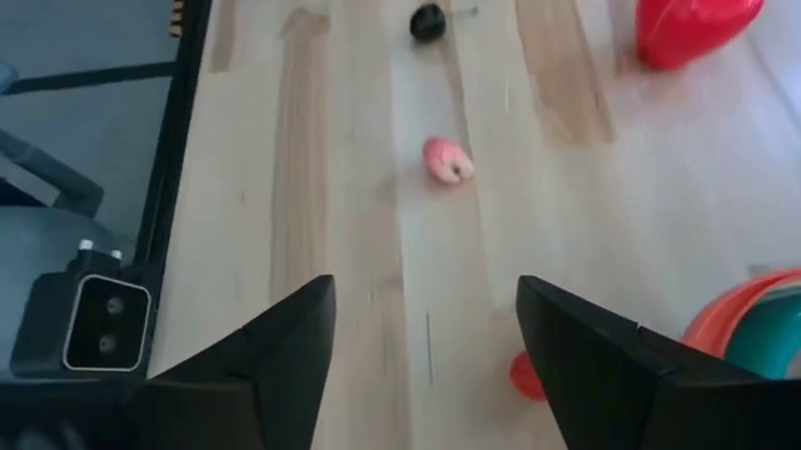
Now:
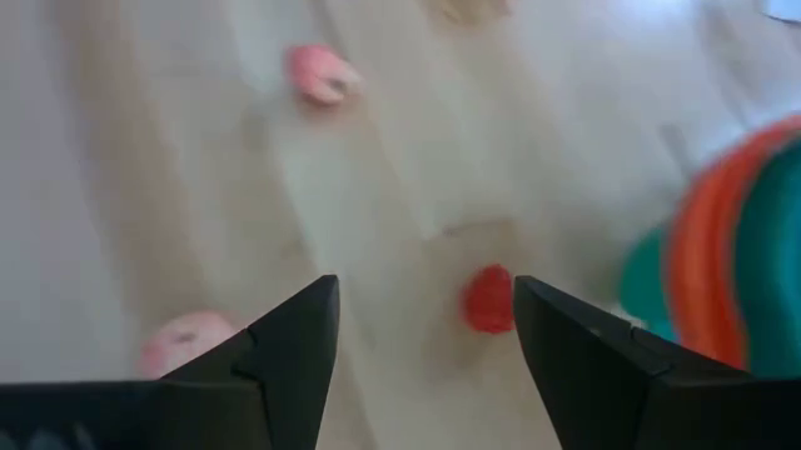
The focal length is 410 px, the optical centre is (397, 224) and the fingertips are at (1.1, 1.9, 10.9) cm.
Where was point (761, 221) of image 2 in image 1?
[754, 340]
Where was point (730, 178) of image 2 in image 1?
[738, 299]
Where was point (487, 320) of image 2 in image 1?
[529, 386]
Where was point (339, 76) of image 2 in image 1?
[459, 165]
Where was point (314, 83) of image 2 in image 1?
[439, 166]
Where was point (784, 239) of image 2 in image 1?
[780, 349]
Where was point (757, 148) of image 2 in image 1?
[769, 281]
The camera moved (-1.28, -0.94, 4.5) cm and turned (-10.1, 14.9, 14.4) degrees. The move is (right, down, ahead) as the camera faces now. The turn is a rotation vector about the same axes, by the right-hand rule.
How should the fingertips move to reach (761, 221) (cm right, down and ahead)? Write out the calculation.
In image 1: (754, 340)
Lens distortion: small
Corrected for the turn = (754, 340) rotated by (10.1, -14.9, -14.4) degrees = (601, 189)
Disparity in x = 601 - 761 = -160 px
Pixels from centre = 601 - 397 = 204 px
Depth = (focal length · move right - pixels from centre · move ahead) / disparity = (410 · (-1.28) - 204 · 4.5) / (-160) = (-524.8 - 918) / (-160) = -1442.8 / (-160) = 9.0 cm
Right of the camera = (x - centre x) · depth / focal length = (761 - 397) · 9.0 / 410 = 8.0 cm
Down from the camera = (y - centre y) · depth / focal length = (221 - 224) · 9.0 / 410 = -0.1 cm
From the fingertips = (right, down, depth) - fingertips = (8.0, -0.1, 9.0) - (1.1, 1.9, 10.9) = (6.9, -2.0, -1.9) cm
Between the fingers? no
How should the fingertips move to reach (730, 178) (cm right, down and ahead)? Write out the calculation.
In image 1: (738, 299)
Lens distortion: small
Corrected for the turn = (738, 299) rotated by (10.1, -14.9, -14.4) degrees = (586, 159)
Disparity in x = 586 - 730 = -144 px
Pixels from centre = 586 - 397 = 189 px
Depth = (focal length · move right - pixels from centre · move ahead) / disparity = (410 · (-1.28) - 189 · 4.5) / (-144) = (-524.8 - 850.5) / (-144) = -1375.3 / (-144) = 9.6 cm
Right of the camera = (x - centre x) · depth / focal length = (730 - 397) · 9.6 / 410 = 7.8 cm
Down from the camera = (y - centre y) · depth / focal length = (178 - 224) · 9.6 / 410 = -1.1 cm
From the fingertips = (right, down, depth) - fingertips = (7.8, -1.1, 9.6) - (1.1, 1.9, 10.9) = (6.7, -3.0, -1.3) cm
Between the fingers? no
